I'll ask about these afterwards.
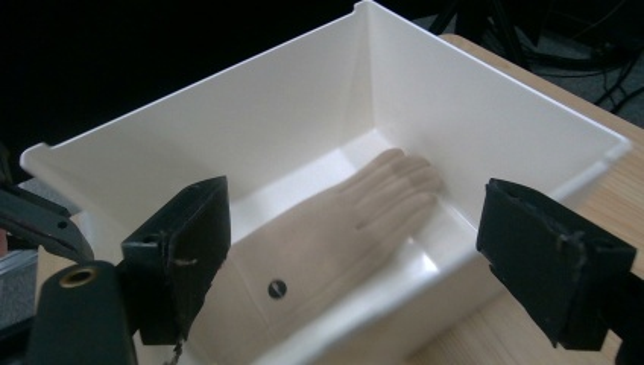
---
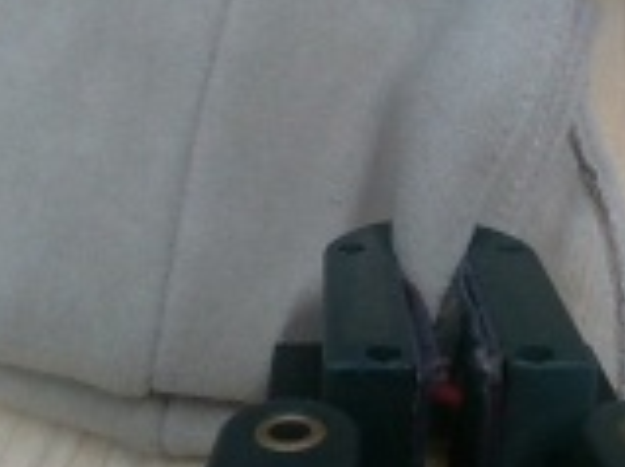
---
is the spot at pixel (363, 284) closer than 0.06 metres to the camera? no
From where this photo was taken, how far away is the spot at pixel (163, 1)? The camera is separated from the spot at pixel (163, 1) by 0.135 metres.
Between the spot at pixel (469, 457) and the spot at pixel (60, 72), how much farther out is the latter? The distance from the camera to the spot at pixel (60, 72) exceeds that to the spot at pixel (469, 457) by 0.047 metres.
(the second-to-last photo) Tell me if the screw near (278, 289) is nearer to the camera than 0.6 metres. yes
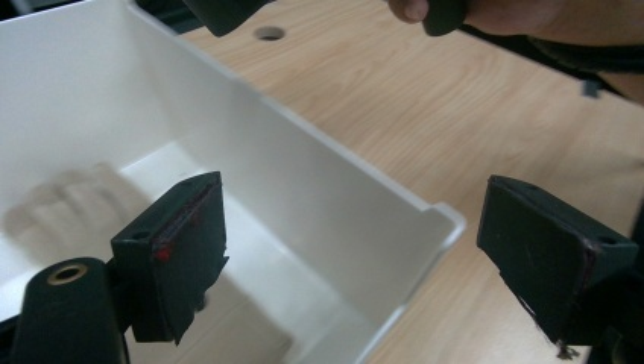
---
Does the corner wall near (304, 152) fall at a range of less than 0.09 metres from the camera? no
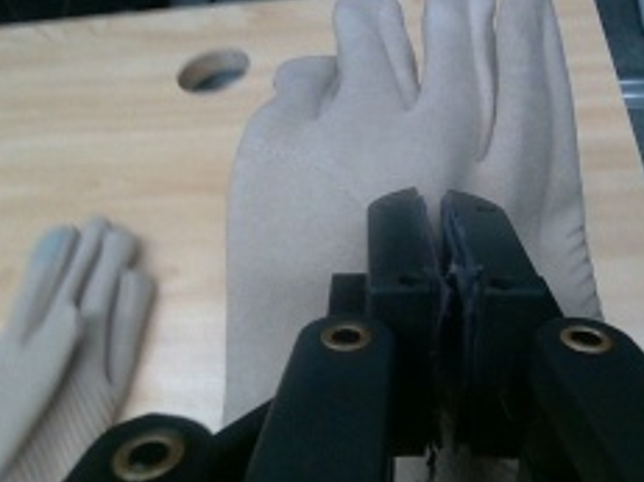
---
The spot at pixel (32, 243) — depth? The spot at pixel (32, 243) appears at a camera distance of 0.337 metres.
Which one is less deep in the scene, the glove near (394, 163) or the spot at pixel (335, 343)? Looking at the glove near (394, 163) and the spot at pixel (335, 343), what sits nearer the lens is the spot at pixel (335, 343).
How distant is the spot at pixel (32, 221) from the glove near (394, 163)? The straight-line distance between the glove near (394, 163) and the spot at pixel (32, 221) is 0.282 metres.
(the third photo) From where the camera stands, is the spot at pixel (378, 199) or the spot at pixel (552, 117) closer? Weighing the spot at pixel (378, 199) against the spot at pixel (552, 117) for camera distance, the nearer is the spot at pixel (378, 199).
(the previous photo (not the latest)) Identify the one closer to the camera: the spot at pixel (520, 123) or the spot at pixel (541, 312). Of the spot at pixel (520, 123) and the spot at pixel (541, 312), the one in front from the camera's view is the spot at pixel (541, 312).
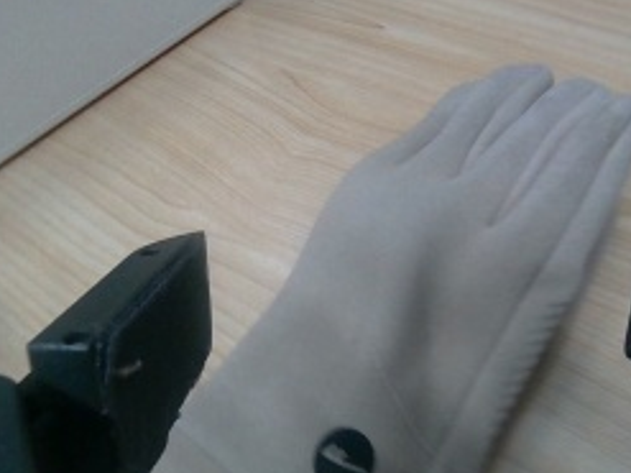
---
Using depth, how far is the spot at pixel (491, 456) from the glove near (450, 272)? The glove near (450, 272) lies at a distance from the spot at pixel (491, 456) of about 0.055 metres.
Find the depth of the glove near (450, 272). From the lens, the glove near (450, 272) is about 0.163 metres away.
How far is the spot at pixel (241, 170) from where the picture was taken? From the viewpoint of this photo, the spot at pixel (241, 170) is 0.256 metres away.
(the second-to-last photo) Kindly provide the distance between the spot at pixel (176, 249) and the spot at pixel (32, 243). The vector from the spot at pixel (176, 249) to the spot at pixel (32, 243) has a length of 0.086 metres.
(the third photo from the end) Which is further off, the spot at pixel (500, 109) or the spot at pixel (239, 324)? Checking the spot at pixel (500, 109) against the spot at pixel (239, 324), the farther from the camera turns out to be the spot at pixel (500, 109).
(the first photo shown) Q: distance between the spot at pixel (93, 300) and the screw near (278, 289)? A string stretched from the spot at pixel (93, 300) to the screw near (278, 289) would measure 0.231 metres.
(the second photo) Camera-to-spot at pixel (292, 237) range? The image puts the spot at pixel (292, 237) at a depth of 0.110 metres.
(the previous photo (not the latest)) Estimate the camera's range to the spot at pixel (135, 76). The spot at pixel (135, 76) appears at a camera distance of 0.424 metres.
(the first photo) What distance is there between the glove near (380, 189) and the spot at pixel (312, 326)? The estimated distance from the spot at pixel (312, 326) to the glove near (380, 189) is 0.129 metres.
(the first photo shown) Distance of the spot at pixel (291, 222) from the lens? From the lens, the spot at pixel (291, 222) is about 0.301 metres away.
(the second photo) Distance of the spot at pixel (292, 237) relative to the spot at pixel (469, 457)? The spot at pixel (292, 237) lies at a distance from the spot at pixel (469, 457) of about 0.040 metres.
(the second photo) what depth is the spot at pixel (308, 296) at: The image puts the spot at pixel (308, 296) at a depth of 0.105 metres.
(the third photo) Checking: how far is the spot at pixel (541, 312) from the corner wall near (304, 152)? distance from the spot at pixel (541, 312) to the corner wall near (304, 152) is roughly 0.139 metres
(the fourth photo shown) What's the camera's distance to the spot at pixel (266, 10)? The estimated depth of the spot at pixel (266, 10) from the camera is 0.446 metres.
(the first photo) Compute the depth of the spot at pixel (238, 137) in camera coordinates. The camera sees the spot at pixel (238, 137) at a depth of 0.300 metres.
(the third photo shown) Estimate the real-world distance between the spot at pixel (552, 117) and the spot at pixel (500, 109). The Euclidean distance from the spot at pixel (552, 117) to the spot at pixel (500, 109) measures 0.065 metres.
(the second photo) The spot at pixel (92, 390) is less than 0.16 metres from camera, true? yes
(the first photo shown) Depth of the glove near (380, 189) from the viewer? The glove near (380, 189) sits 0.298 metres from the camera.
